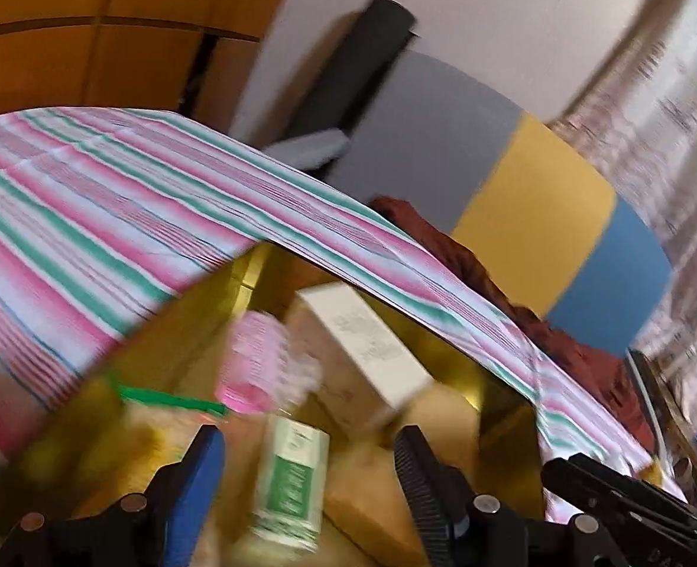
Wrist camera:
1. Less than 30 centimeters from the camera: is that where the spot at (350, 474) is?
Yes
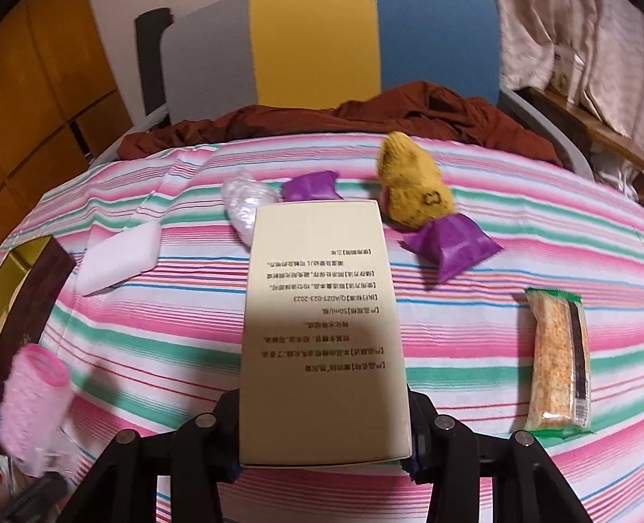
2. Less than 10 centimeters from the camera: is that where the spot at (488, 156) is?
No
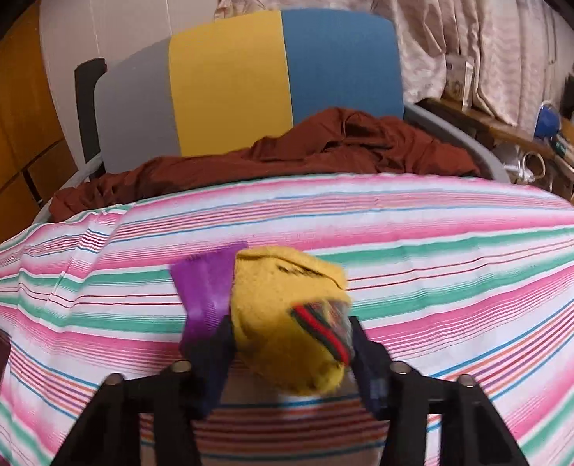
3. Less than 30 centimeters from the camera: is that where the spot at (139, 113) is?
No
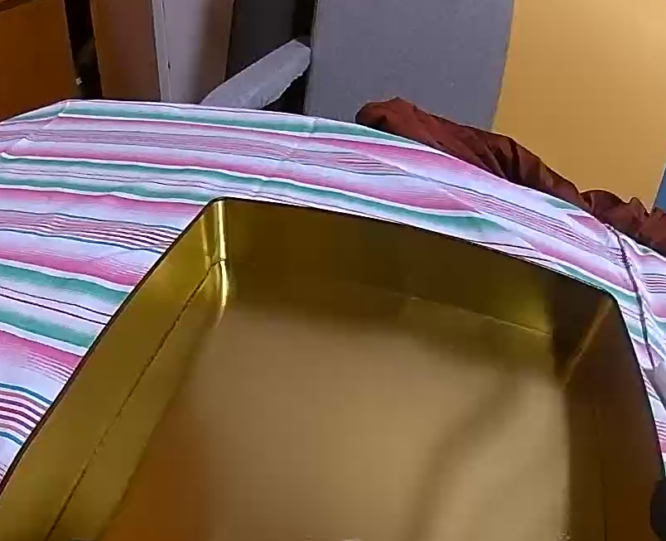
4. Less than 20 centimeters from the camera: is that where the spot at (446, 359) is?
No
